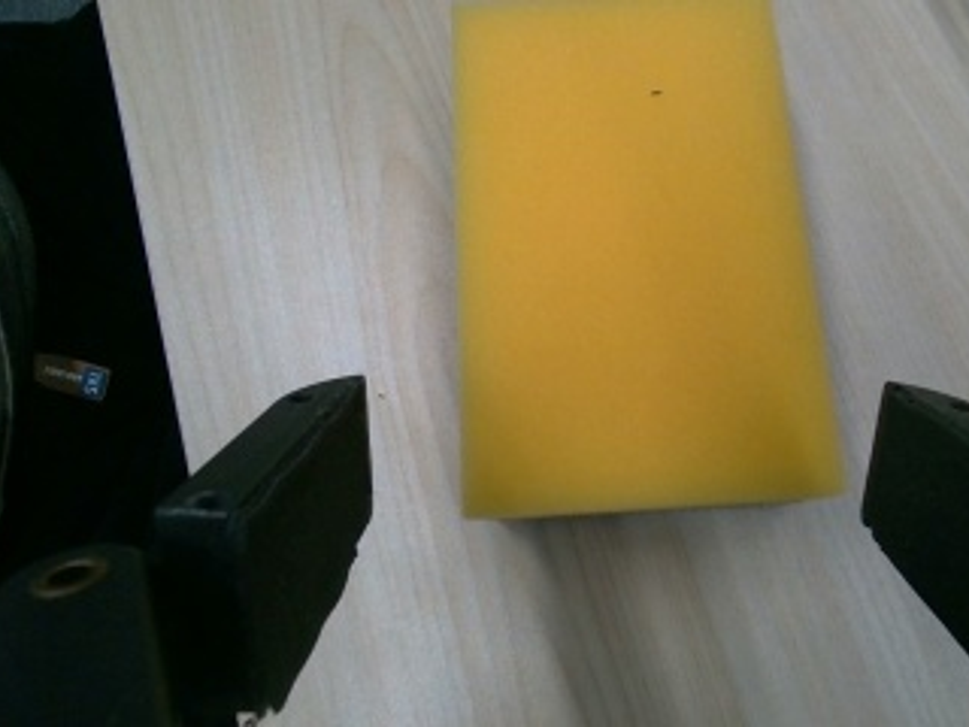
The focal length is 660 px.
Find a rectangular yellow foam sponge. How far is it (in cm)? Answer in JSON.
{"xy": [646, 386], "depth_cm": 12.3}
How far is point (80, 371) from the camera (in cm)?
27.0
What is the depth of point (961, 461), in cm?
7.7
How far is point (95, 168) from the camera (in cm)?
28.4
